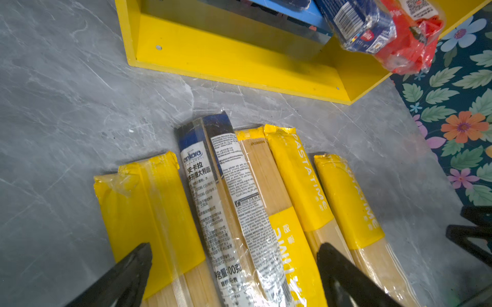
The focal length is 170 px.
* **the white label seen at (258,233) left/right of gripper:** right
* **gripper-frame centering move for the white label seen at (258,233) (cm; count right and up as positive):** [2.8, -7.6]
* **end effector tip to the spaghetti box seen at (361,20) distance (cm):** 26.9
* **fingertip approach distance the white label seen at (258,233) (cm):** 7.6
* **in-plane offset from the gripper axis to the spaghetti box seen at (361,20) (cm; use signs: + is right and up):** [15.0, 12.9]
